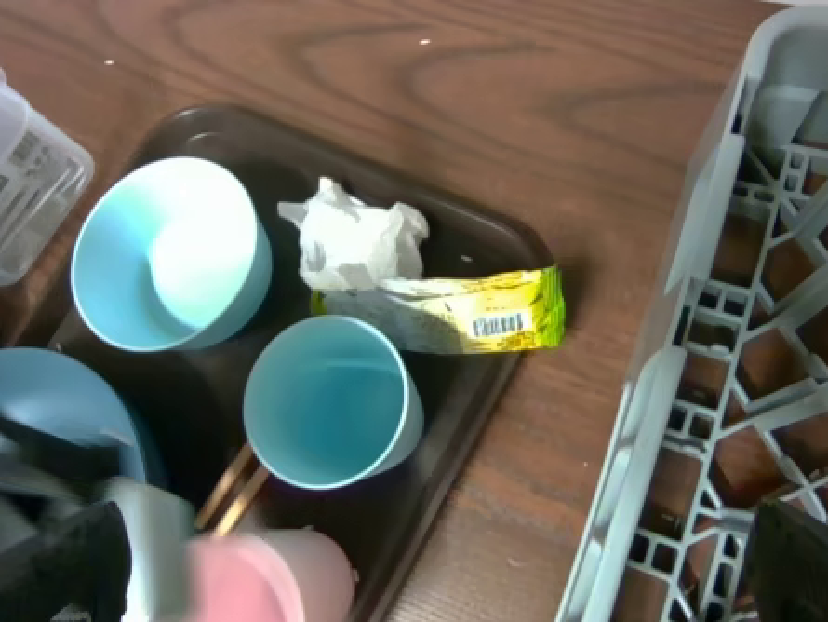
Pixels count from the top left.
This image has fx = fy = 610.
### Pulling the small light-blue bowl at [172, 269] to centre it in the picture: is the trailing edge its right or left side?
Left.

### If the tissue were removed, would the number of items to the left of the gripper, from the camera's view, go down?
Yes.

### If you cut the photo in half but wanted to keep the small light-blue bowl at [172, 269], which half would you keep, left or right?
Left.

